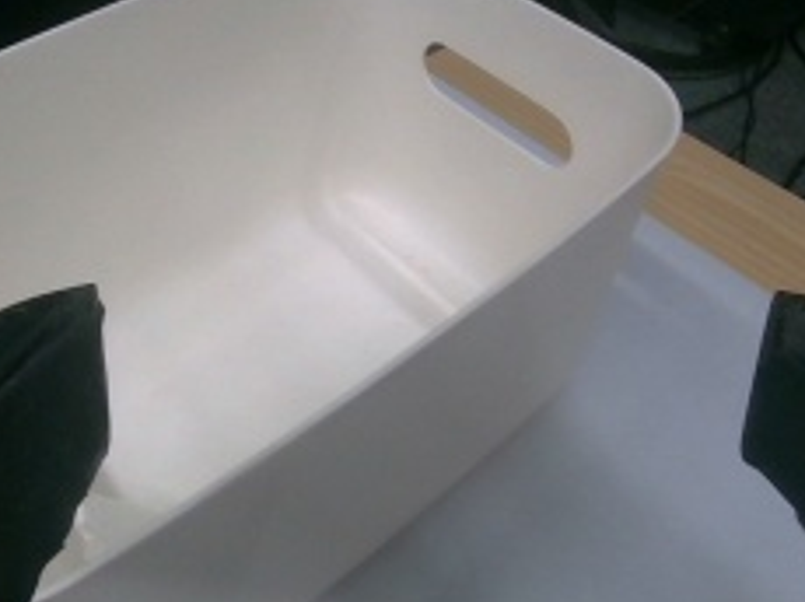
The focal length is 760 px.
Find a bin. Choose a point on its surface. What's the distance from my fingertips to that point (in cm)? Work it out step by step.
Where the fingertips would meet: at (409, 330), depth ≈ 11.2 cm
Bin: at (309, 271), depth ≈ 38.7 cm
Ahead = object depth - fingertip depth = 38.7 - 11.2 = 27.5 cm
Right of the fingertips ≈ -2.9 cm
Down from the fingertips ≈ -1.4 cm
Straight-line distance = √(ahead² + right² + down²) = √(27.5² + (-2.9)² + (-1.4)²) = 27.7 cm
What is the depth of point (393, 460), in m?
0.23
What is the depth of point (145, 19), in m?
0.29
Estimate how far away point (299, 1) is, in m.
0.33
